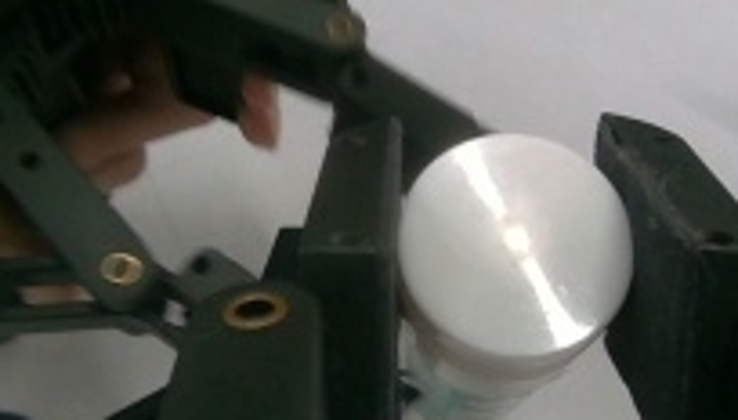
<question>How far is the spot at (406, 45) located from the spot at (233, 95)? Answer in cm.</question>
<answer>17.1 cm</answer>
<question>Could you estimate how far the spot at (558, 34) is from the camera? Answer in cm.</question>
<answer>31.5 cm</answer>
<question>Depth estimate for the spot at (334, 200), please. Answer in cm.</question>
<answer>8.3 cm</answer>
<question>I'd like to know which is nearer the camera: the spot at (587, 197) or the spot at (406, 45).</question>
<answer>The spot at (587, 197)</answer>
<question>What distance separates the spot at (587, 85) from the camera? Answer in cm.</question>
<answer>28.5 cm</answer>
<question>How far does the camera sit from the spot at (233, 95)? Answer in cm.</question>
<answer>18.3 cm</answer>
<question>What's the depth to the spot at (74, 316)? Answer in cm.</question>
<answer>12.5 cm</answer>
